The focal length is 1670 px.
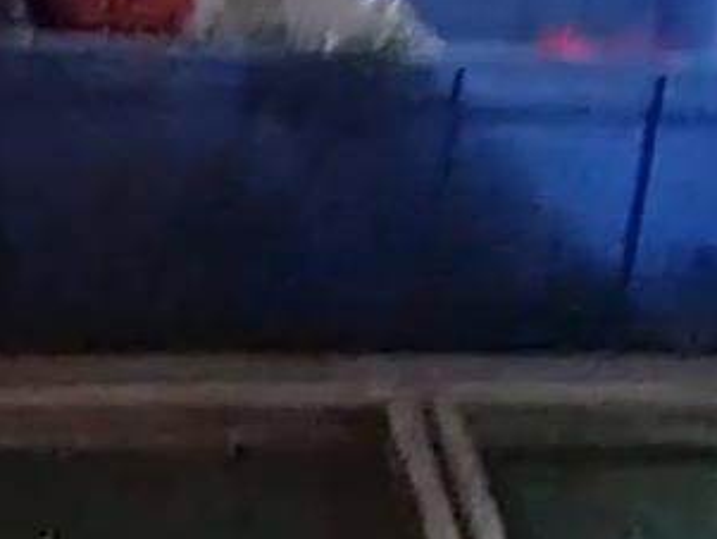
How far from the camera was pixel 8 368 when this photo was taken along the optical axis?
3.061ft

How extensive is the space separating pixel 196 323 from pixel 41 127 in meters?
0.208

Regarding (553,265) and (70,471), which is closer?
(70,471)

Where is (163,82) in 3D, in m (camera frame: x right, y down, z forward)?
(-0.126, -0.120, 1.070)

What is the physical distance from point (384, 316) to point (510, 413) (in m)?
0.271

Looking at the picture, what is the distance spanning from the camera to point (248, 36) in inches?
41.72

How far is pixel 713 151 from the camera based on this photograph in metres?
1.121

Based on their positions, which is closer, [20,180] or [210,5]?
[210,5]

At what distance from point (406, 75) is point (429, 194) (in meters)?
0.113

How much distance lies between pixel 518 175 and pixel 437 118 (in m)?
0.078

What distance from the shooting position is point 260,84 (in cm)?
106.7

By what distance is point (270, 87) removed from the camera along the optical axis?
1067mm

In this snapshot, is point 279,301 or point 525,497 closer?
point 525,497

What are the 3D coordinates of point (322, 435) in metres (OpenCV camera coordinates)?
(-0.020, 0.093, 0.937)

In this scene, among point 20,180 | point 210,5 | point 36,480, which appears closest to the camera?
point 36,480

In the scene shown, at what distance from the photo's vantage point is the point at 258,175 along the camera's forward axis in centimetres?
113.7

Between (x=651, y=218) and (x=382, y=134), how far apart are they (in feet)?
0.654

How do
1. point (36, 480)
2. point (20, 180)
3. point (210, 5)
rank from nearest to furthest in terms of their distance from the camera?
point (36, 480) → point (210, 5) → point (20, 180)

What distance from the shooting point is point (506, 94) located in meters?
1.075

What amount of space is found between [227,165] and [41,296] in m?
0.202

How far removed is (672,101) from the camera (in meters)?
1.082

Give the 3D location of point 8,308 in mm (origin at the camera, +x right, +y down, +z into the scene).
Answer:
(-264, 30, 1245)

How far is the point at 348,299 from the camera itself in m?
1.226
